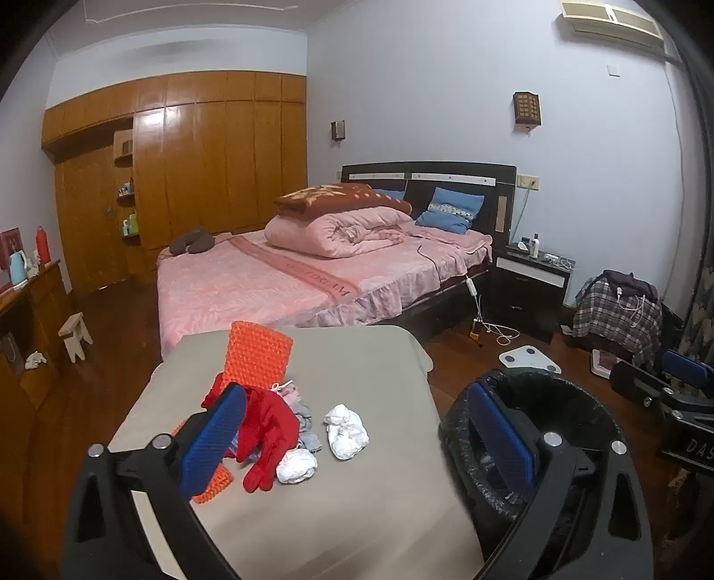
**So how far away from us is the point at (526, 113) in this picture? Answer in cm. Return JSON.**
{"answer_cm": 122.3}

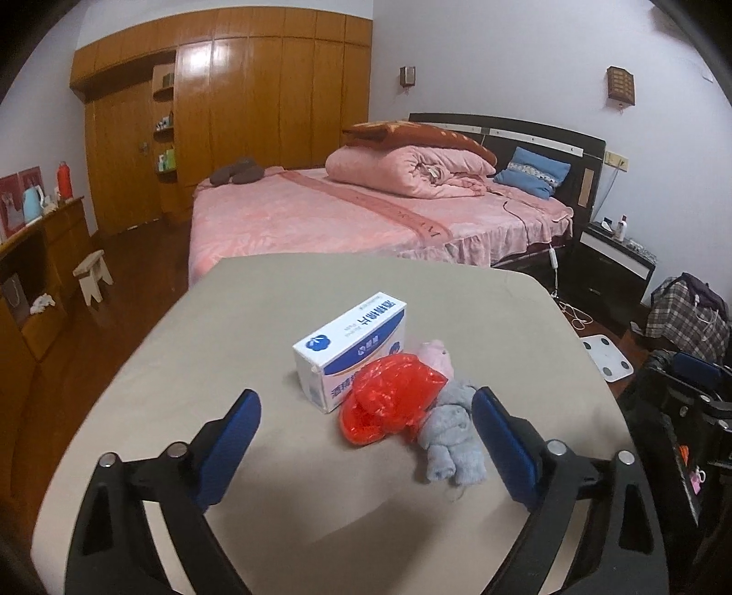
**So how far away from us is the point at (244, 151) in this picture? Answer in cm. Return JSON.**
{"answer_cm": 244.9}

